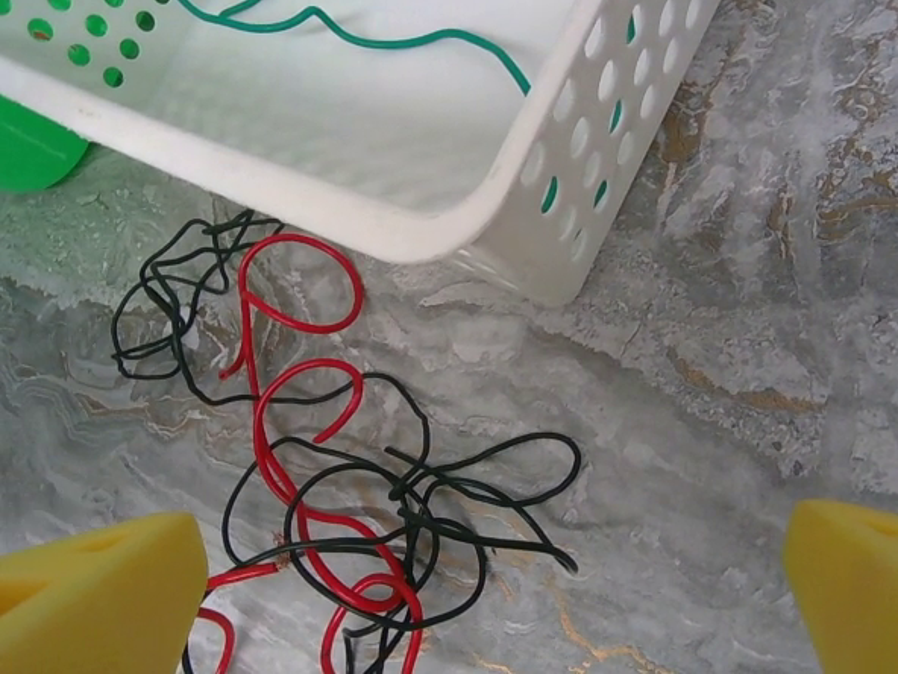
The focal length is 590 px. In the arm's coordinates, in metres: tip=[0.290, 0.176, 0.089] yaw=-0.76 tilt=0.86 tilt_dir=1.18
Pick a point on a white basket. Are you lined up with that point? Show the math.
White basket: at (405, 157)
Spot straight below the gripper: (601, 527)
Offset right in the image ≈ -0.059 m
Offset up in the image ≈ 0.126 m
Image right, in the arm's axes = (cos(yaw), sin(yaw)) = (cos(-0.76), sin(-0.76)) = (0.725, -0.689)
Image up, in the arm's axes = (-sin(yaw), cos(yaw)) = (0.689, 0.725)
Move = offset right × image right + offset up × image up = -0.059 × (0.725, -0.689) + 0.126 × (0.689, 0.725) = (0.044, 0.132) m
Target = tip + move = (0.290, 0.176) + (0.044, 0.132) = (0.334, 0.308) m
Length of the move = √(0.044² + 0.132²) = 0.139 m
Lined up (within 0.02 m)? 0.139 ≥ 0.02, so no
